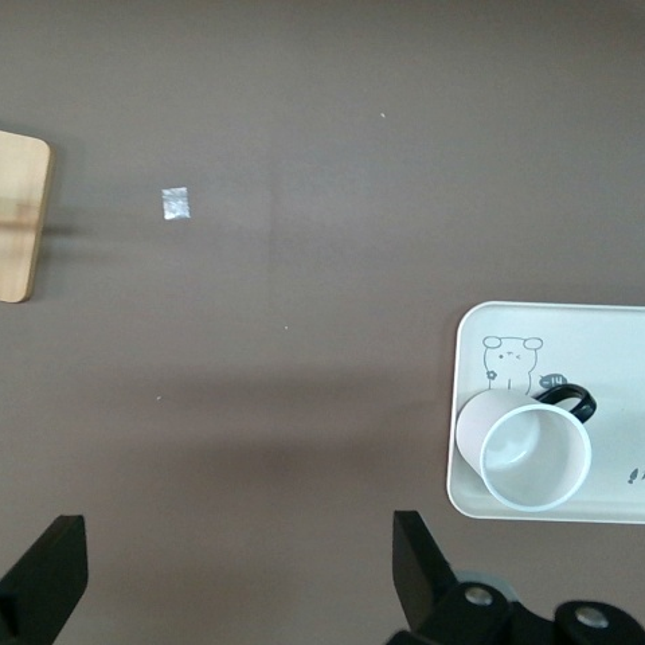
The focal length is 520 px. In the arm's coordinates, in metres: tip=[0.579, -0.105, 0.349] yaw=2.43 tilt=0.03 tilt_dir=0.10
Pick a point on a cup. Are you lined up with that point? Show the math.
Cup: pixel (527, 444)
Where the gripper would land: (272, 352)
Error right in the picture ~ 0.255 m
Error up in the picture ~ -0.100 m
Picture right, in the arm's axes = (cos(yaw), sin(yaw)) = (cos(2.43), sin(2.43)) = (-0.757, 0.653)
Picture up, in the arm's axes = (-sin(yaw), cos(yaw)) = (-0.653, -0.757)
Move = error right * picture right + error up * picture up = 0.255 * (-0.757, 0.653) + (-0.100) * (-0.653, -0.757) = (-0.128, 0.242) m
Target = tip + move = (0.579, -0.105) + (-0.128, 0.242) = (0.451, 0.137) m
Length of the move = sqrt((-0.128)**2 + 0.242**2) = 0.274 m
Lined up (within 0.02 m)? 0.274 >= 0.02, so no
